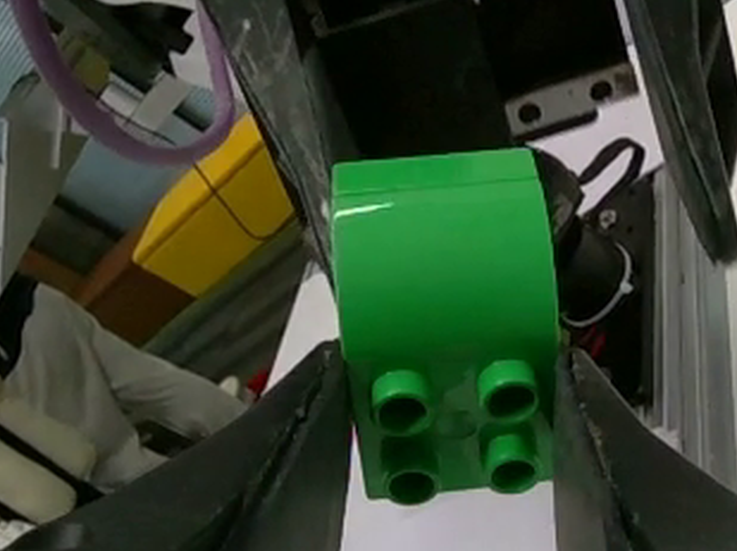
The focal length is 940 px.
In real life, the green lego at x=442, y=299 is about 5.3 centimetres long.
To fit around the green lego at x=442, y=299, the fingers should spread 3.2 centimetres.
